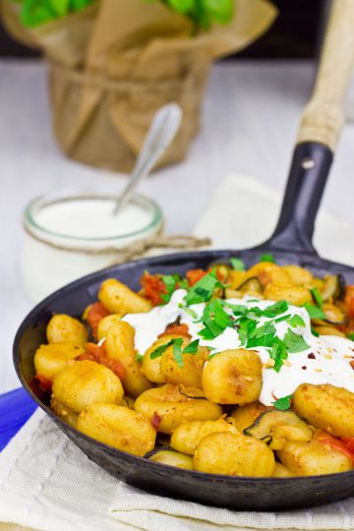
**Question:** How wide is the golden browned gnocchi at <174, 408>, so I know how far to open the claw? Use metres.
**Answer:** Approximately 0.019 meters.

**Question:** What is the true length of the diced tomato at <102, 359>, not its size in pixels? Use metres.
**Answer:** Approximately 0.019 meters.

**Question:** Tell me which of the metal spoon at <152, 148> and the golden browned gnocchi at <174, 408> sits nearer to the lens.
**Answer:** The golden browned gnocchi.

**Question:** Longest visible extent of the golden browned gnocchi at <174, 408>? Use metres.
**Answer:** Approximately 0.034 meters.

